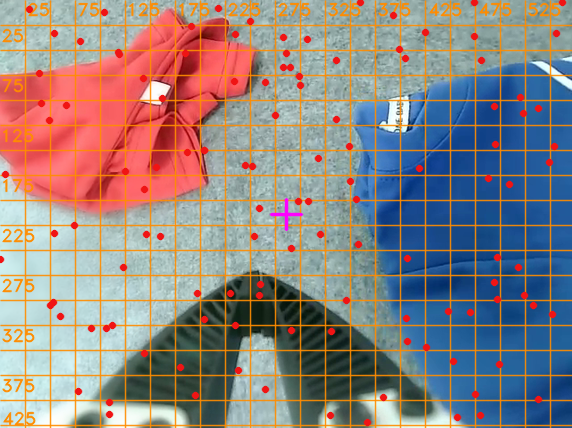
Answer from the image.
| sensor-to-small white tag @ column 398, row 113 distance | 0.197 m. |
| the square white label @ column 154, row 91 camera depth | 0.246 m. |
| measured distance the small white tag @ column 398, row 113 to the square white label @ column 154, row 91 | 0.145 m. |
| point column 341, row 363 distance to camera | 0.090 m. |
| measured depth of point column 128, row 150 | 0.255 m. |
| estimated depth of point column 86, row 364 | 0.259 m. |
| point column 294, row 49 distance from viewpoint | 0.276 m. |
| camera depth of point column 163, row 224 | 0.269 m. |
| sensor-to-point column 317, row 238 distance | 0.238 m. |
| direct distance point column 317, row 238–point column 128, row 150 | 0.131 m. |
